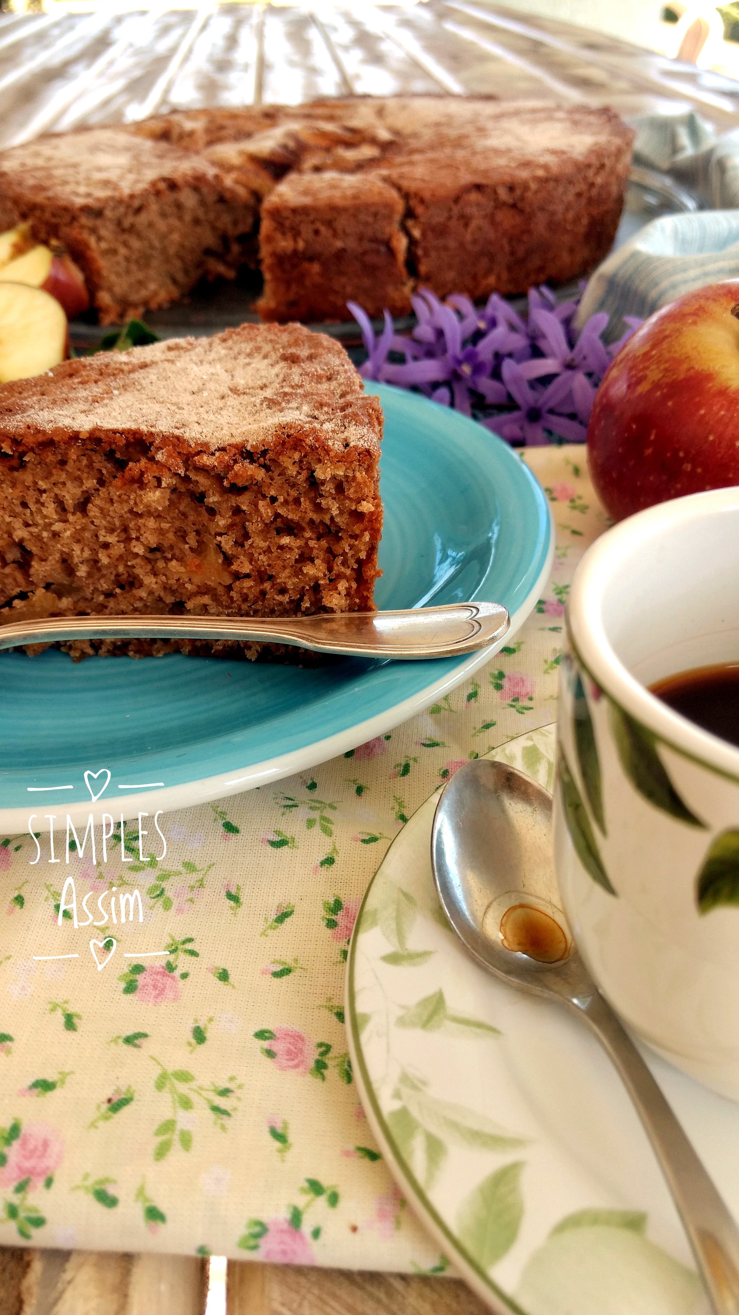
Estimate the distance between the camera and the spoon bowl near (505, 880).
about 18.5 centimetres
